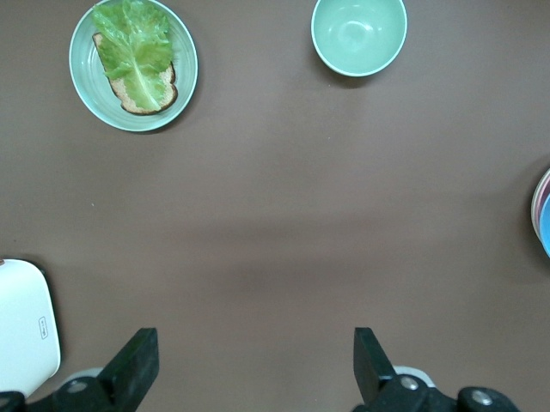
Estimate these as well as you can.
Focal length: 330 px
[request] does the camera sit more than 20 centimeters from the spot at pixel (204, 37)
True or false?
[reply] true
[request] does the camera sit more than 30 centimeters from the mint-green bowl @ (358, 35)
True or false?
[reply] true
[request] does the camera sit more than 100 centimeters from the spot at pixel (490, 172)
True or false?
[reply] false
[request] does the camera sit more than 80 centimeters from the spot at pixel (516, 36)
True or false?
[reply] false
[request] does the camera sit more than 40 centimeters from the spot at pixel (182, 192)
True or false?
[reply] true
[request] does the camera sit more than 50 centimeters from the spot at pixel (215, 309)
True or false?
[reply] true
